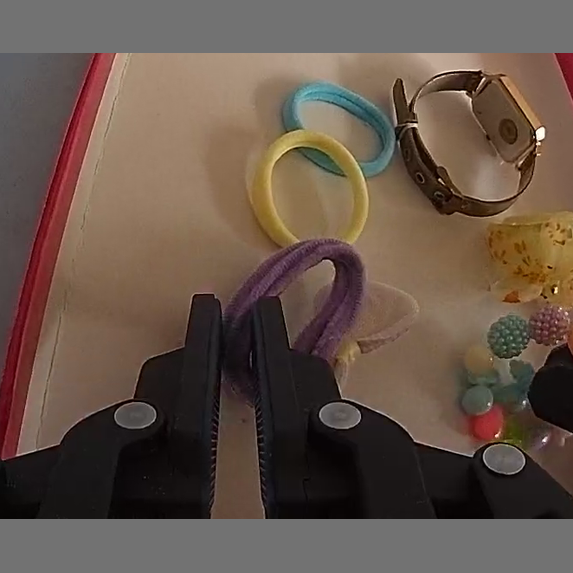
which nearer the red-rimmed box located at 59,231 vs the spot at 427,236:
the red-rimmed box located at 59,231
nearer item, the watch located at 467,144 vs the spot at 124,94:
the spot at 124,94
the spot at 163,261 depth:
142 mm
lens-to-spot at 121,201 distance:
142 mm
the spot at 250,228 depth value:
154 mm
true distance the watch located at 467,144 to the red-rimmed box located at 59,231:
158 mm
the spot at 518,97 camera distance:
187 mm
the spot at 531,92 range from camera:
231 mm
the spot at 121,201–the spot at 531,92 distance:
202 mm
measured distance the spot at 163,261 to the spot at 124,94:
56 mm
